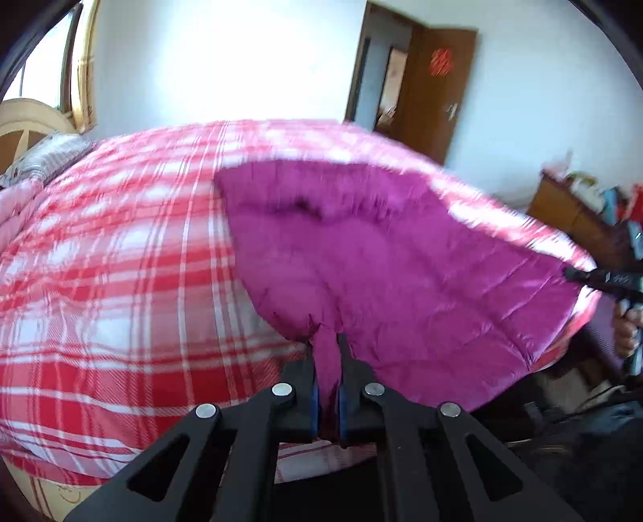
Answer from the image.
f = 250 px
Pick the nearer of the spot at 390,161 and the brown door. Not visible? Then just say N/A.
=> the spot at 390,161
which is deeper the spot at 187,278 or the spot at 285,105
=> the spot at 285,105
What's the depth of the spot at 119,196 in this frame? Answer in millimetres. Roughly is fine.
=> approximately 353mm
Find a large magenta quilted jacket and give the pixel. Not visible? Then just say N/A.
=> 393,265
